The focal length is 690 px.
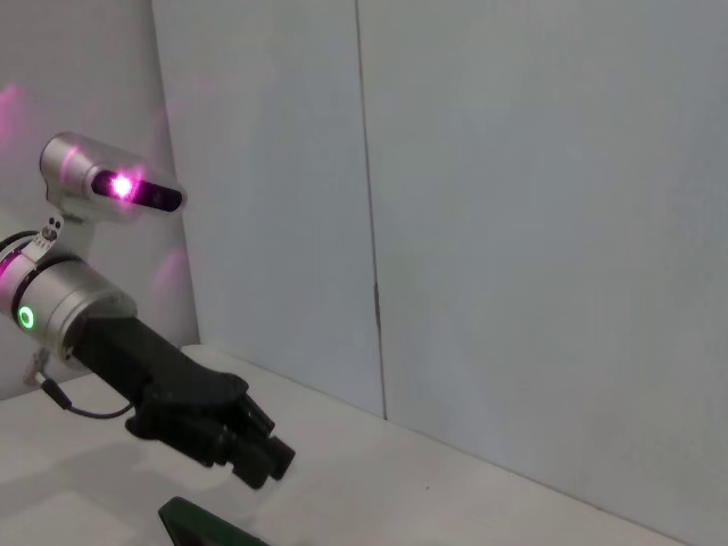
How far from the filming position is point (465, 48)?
576 mm

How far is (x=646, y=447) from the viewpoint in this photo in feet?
1.781

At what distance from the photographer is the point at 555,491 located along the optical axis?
62.2 cm

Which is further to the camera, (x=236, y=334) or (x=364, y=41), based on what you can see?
(x=236, y=334)

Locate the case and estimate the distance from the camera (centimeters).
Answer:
(195, 526), 45.8 centimeters

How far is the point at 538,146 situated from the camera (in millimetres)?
544

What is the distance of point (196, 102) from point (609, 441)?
25.86 inches

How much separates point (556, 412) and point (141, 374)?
34.2cm

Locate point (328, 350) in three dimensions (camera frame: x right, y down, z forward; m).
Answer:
(-0.052, 0.090, 0.818)

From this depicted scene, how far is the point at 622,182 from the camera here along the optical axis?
0.501m

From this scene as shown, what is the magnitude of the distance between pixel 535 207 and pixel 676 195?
112 millimetres

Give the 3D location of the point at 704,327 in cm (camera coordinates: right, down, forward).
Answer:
(23.2, 3.6, 48.5)

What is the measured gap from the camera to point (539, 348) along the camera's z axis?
1.934 feet

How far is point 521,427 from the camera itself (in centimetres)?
62.8

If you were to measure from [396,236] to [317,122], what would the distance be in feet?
0.520

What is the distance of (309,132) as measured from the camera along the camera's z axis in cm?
75.2

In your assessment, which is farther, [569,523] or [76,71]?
[76,71]

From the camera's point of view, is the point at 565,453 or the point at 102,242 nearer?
the point at 565,453
